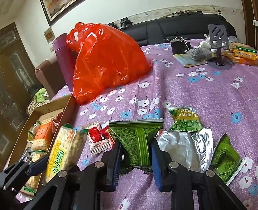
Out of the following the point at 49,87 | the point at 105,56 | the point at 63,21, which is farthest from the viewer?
the point at 63,21

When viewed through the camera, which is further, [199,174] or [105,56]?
[105,56]

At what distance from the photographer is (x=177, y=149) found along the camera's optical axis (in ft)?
0.448

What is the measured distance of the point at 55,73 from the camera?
122.6cm

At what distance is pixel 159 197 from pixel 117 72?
0.298m

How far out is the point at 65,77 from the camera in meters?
0.418

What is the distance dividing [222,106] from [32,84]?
3633mm

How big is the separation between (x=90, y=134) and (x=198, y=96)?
0.224 meters

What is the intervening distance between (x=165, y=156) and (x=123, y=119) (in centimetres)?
15.9

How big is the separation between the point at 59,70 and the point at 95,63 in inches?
49.62

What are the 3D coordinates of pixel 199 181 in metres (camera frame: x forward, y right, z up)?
(0.059, 0.045, -0.049)

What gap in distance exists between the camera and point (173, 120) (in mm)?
202

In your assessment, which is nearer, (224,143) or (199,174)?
(199,174)

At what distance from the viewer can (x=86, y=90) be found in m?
0.334

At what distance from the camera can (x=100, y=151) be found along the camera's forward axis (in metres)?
0.198

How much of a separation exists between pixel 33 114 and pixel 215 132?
1.767 feet

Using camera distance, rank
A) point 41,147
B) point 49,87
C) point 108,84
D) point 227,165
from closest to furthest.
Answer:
point 227,165 < point 41,147 < point 108,84 < point 49,87

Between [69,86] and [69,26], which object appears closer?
[69,86]

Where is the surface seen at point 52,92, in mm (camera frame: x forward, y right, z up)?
(1247, -914, 156)

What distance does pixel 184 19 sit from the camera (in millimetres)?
1025

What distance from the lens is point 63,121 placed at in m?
0.267

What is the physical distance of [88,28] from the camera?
27.9 centimetres

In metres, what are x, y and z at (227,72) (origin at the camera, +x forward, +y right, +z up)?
(0.238, 0.259, 0.088)
